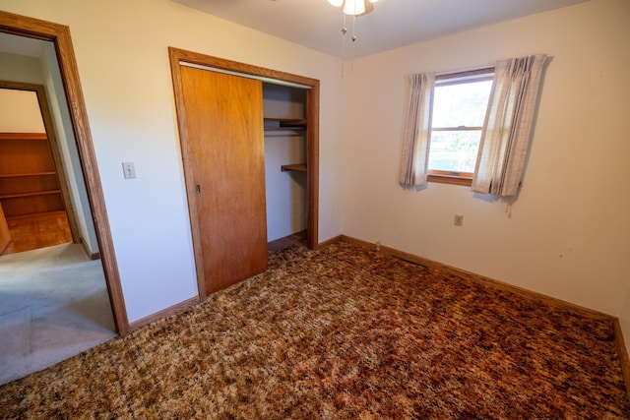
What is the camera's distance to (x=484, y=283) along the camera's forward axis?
8.80ft

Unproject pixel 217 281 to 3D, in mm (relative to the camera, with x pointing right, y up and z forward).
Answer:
(-945, -693, 2543)

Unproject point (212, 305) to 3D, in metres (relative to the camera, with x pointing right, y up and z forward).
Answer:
(-0.92, -0.85, 2.36)

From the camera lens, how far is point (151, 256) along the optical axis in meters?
2.06

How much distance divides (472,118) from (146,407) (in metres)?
3.35

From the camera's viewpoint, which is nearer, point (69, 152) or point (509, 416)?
point (509, 416)

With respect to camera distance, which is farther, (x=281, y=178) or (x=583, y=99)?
(x=281, y=178)

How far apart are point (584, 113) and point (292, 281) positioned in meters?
2.84

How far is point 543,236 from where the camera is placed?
91.7 inches

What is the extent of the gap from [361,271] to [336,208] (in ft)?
3.60

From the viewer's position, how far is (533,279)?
2438mm

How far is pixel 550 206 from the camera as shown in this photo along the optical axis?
2.26 meters

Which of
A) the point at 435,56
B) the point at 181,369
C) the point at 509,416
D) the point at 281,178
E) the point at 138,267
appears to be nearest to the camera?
the point at 509,416

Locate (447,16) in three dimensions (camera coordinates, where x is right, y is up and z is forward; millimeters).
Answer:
(1054, 1544, 2098)

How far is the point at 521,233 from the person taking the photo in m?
2.43

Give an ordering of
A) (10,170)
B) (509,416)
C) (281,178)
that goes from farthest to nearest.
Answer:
(10,170)
(281,178)
(509,416)

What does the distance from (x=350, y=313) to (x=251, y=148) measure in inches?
70.0

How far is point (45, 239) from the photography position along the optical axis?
3898 mm

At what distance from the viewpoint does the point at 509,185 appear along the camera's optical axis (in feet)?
7.69

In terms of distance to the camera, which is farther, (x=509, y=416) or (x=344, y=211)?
(x=344, y=211)

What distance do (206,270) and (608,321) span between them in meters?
3.40

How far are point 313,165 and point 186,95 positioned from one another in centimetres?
158

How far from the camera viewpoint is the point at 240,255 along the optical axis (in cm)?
269
